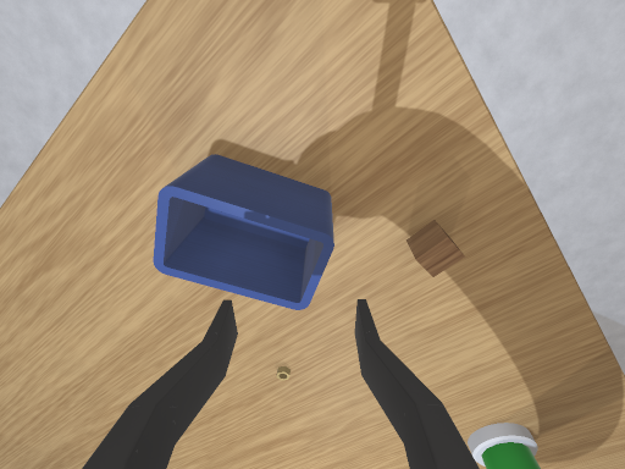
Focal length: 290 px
For a straight-on approach to the nut near (283, 373), shift the end effector 1.1 inches to the left and 8.9 inches down.
With respect to the gripper tips, the lateral displacement of the block near (433, 249) is 4.4 inches to the right.
In the end effector frame, the vertical misalignment between the approach axis and point (364, 169) is 1.5 inches up.
